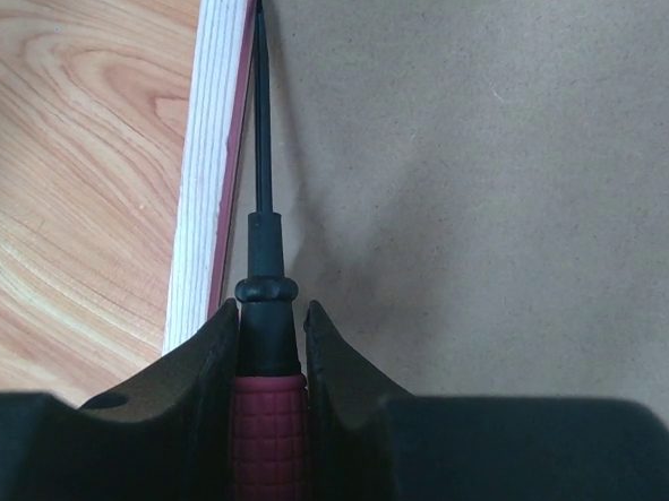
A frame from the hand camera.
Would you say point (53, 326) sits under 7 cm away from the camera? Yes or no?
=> No
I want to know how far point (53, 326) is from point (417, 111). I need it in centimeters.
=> 15.7 cm
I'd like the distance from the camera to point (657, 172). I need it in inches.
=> 5.2 in
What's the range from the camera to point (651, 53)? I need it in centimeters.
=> 12.9 cm
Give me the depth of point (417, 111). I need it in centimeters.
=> 14.0 cm
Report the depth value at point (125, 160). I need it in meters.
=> 0.167 m
